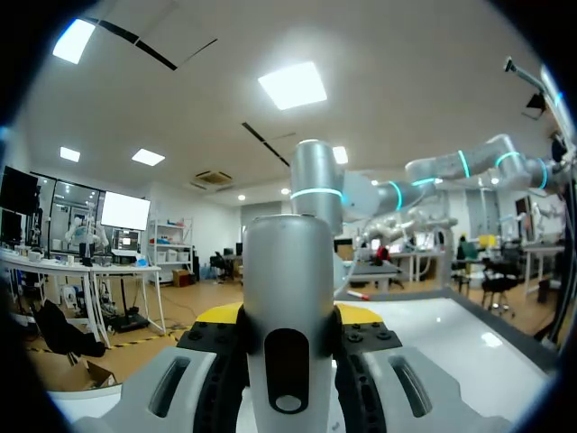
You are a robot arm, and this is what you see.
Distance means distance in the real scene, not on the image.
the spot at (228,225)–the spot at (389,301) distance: 18.8 ft.
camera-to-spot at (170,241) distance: 13.1 ft.
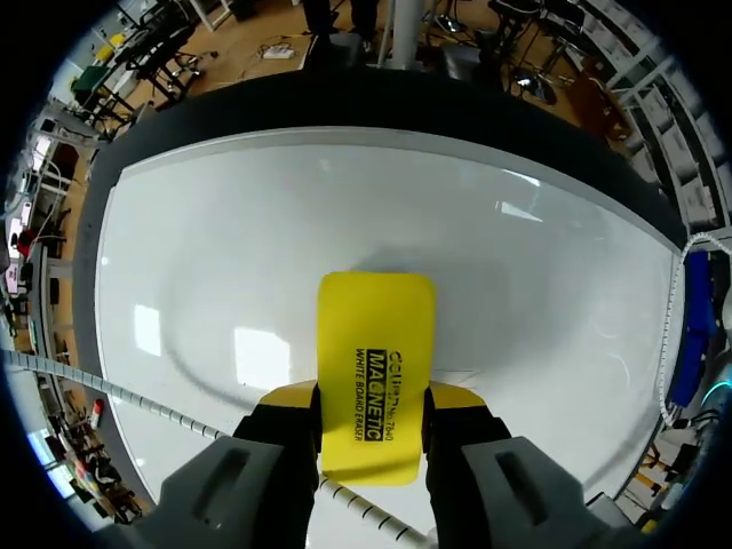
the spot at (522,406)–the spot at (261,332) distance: 0.6 ft.
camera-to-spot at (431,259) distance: 0.4 ft.
